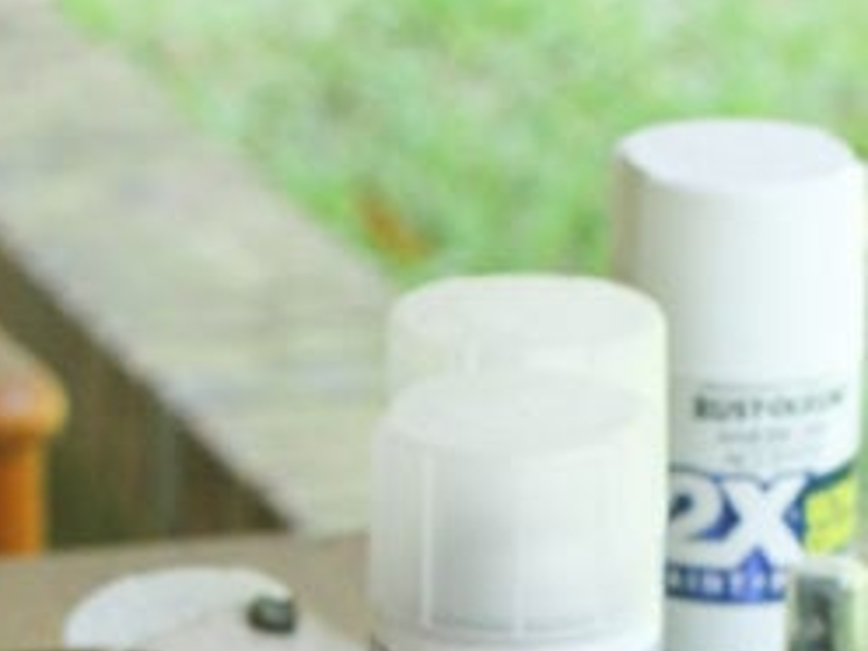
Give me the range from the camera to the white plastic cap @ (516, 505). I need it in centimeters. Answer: 139.0
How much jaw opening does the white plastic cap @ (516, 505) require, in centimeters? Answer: 6.4
